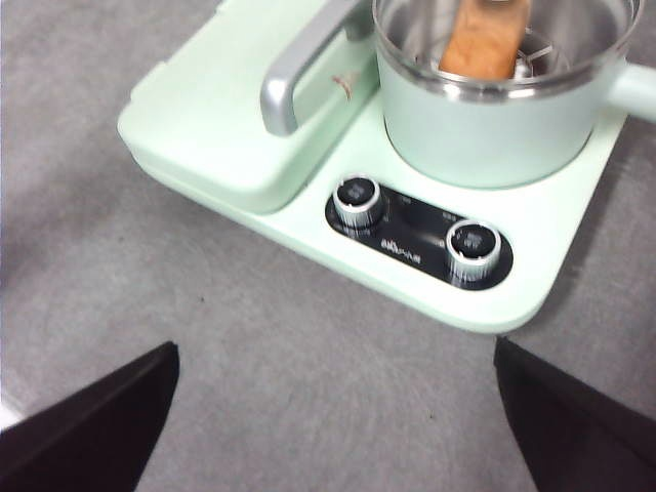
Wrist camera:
Q1. How far should the hand move laterally to line up with the steamer? I need it in centimeters. Answer in a sentence.
A1. Seen from the wrist camera, the steamer is offset from the fingertips by 9.2 centimetres right.

Q2. Q: in the gripper's frame, how should the end effector translate to align with the potato? I need it in centimeters. Answer in a sentence.
A2. To center the potato on the tool axis, the gripper moves 9.1 centimetres right and 8.6 centimetres up.

Q3. In the wrist cam view, is the steamer up or down from where the gripper points, and by how much? I need it in centimeters. Answer in a sentence.
A3. Aligning the fingers with the steamer, as seen in the wrist camera, takes a vertical move of 3.8 centimetres up.

